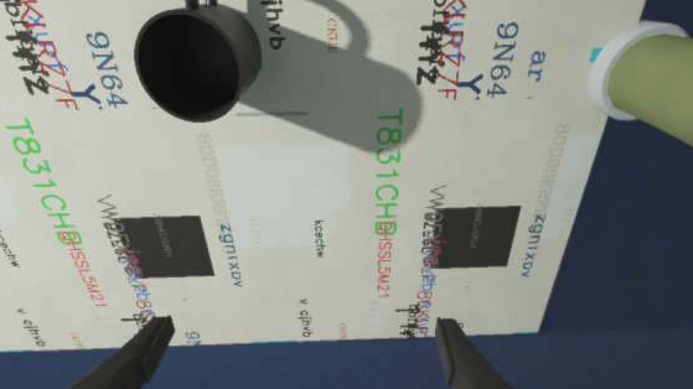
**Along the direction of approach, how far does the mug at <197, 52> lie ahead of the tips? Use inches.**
12 in

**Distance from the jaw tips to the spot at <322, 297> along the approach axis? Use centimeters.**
32 cm

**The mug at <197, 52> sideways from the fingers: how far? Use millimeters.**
128 mm left

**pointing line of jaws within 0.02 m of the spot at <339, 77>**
No

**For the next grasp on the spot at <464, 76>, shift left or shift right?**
Right

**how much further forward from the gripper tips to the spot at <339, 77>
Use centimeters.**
32 cm

